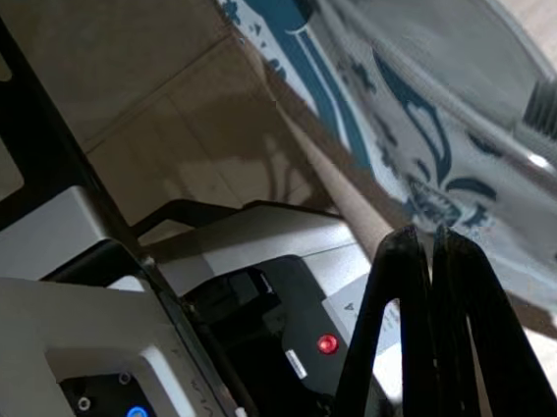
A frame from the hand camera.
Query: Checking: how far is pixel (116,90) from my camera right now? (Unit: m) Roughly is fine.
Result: 1.3 m
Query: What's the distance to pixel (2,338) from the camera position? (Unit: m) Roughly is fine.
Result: 0.3 m
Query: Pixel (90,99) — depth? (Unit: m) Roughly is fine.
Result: 1.3 m
